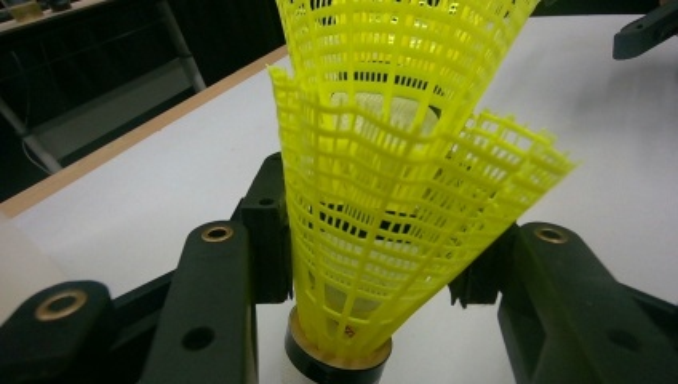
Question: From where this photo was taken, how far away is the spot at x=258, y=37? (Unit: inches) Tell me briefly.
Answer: Roughly 79.7 in.

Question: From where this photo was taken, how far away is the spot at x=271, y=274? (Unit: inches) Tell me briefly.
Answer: Roughly 3.4 in.

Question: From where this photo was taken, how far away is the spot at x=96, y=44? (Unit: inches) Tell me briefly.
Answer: Roughly 57.4 in.

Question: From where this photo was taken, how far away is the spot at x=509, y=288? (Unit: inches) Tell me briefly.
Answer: Roughly 3.2 in.

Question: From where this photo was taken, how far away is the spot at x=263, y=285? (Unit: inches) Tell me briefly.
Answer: Roughly 3.4 in.

